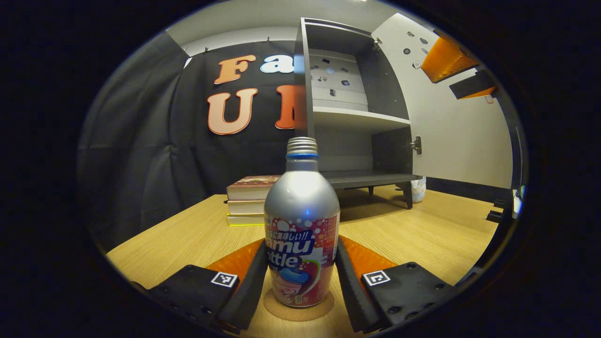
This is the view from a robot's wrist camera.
**If I drew a straight line from the wooden table at (188, 234) to the bottle at (301, 225), how long would it be? No need to be exact.**
About 396 mm.

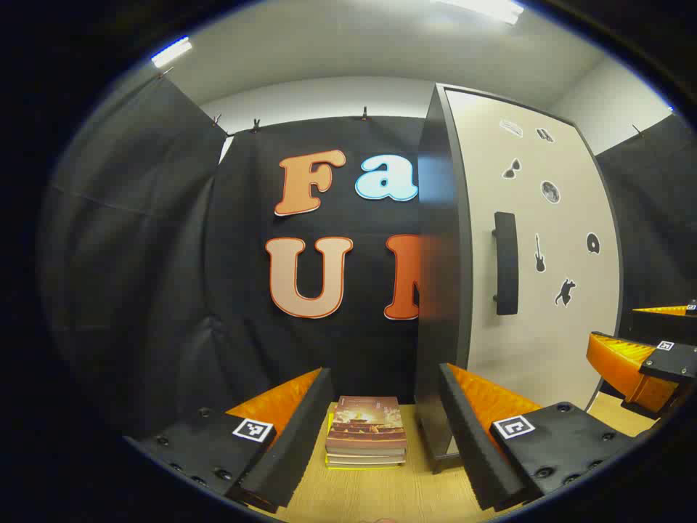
**If I drew a straight line from the spot at (496, 153) to the spot at (320, 100), how long would it be? No need to be exact.**
About 1145 mm.

